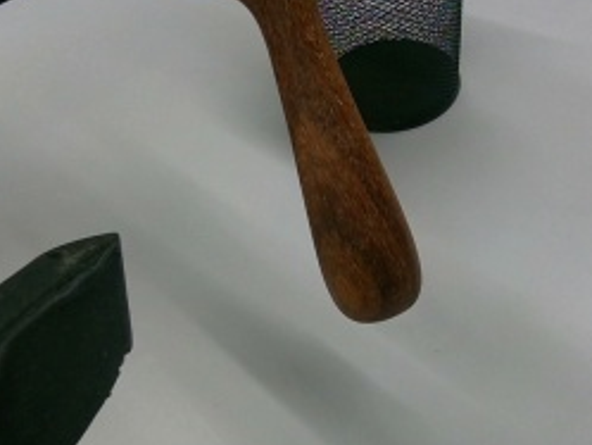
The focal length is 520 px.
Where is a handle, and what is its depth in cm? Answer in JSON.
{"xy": [369, 262], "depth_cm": 14.9}
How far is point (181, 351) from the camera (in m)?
0.221
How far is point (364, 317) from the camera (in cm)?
15.7
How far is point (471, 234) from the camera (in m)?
0.236
